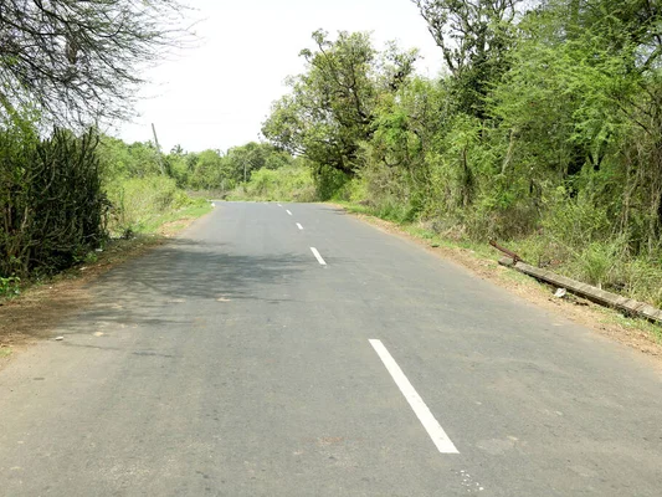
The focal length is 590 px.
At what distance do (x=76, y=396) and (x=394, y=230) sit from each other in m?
17.9

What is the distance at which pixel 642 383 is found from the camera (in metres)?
5.90

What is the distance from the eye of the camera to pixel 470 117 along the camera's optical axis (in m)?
18.9

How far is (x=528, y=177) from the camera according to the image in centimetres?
1585

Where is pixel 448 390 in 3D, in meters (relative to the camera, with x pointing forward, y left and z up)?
(5.25, -1.04, -1.25)

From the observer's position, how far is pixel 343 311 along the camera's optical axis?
821 cm

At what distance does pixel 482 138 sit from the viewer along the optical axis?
17.7 meters

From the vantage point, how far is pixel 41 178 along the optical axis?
10.1m

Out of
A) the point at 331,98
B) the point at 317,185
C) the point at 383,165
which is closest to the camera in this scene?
the point at 383,165

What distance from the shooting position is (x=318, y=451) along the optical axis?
13.1 feet

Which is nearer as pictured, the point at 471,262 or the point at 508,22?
the point at 471,262

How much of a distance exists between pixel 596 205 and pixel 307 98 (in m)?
28.1

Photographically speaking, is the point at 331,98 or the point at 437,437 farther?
the point at 331,98

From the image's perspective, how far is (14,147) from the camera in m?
9.15

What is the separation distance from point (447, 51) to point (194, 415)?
2238 cm

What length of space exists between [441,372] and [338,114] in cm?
3182

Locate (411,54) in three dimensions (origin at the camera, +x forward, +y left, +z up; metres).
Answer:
(34.18, -4.63, 11.17)

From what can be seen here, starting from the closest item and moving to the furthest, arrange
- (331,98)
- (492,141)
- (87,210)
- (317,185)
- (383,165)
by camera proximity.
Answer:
(87,210)
(492,141)
(383,165)
(331,98)
(317,185)

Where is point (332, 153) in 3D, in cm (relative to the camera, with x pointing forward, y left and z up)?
(4023, -8, 644)

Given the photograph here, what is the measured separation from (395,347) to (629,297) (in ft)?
17.1

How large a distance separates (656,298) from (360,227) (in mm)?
13503

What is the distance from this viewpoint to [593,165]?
1397cm

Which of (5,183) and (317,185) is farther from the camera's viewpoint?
(317,185)
